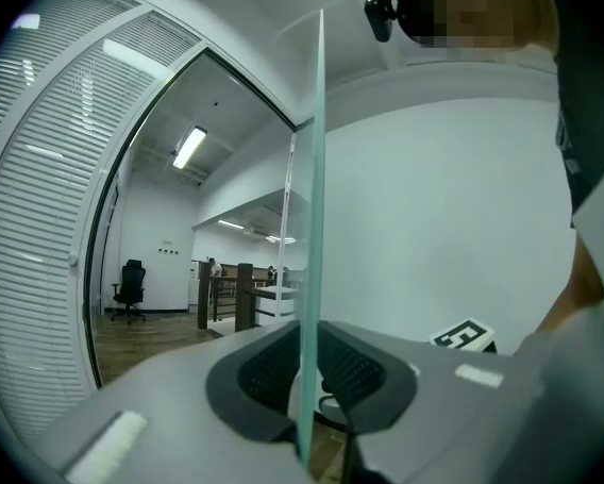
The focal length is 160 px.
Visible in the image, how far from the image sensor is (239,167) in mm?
1994

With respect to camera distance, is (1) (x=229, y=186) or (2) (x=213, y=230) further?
(2) (x=213, y=230)

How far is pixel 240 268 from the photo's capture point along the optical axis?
155.8cm

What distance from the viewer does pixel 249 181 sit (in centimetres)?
177.8

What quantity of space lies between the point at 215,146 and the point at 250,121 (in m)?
0.794

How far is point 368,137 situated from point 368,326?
1.186m

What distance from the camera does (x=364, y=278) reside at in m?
0.808

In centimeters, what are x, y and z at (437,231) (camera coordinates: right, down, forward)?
(63.0, -5.3, 60.7)

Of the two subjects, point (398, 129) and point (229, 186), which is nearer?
point (398, 129)

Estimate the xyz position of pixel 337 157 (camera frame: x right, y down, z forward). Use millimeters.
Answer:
(246, -595, 1041)

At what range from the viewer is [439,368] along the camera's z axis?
38 millimetres

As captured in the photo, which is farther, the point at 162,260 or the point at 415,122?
the point at 162,260

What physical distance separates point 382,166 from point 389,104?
594mm

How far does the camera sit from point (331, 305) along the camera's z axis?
2.887 feet

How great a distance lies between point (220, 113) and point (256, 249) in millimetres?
3022

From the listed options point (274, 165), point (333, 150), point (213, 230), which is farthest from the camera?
point (213, 230)

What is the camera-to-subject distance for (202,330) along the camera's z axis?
2.087 metres

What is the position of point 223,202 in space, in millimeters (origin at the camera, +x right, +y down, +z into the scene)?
(-1084, -547, 2084)

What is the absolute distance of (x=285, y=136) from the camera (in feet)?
5.066

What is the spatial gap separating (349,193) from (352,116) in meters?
0.763

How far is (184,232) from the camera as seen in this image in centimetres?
277.6

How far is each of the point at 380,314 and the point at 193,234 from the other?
11.315 feet

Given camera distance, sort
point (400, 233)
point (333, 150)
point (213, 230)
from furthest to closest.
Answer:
point (213, 230)
point (333, 150)
point (400, 233)
